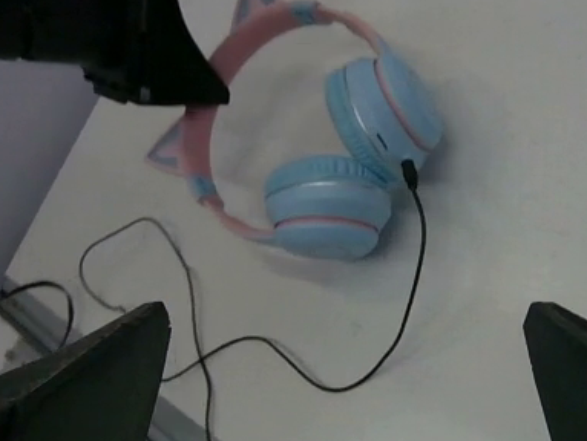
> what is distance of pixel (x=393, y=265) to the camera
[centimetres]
Roughly 40.7 centimetres from the viewpoint.
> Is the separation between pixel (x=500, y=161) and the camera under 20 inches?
Yes
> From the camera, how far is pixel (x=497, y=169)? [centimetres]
Around 38.2 centimetres.
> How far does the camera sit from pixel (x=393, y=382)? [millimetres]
It's about 372 millimetres away.
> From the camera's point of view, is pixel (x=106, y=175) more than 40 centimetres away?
Yes
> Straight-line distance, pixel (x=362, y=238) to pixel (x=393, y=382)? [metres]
About 0.094 metres, straight-line.
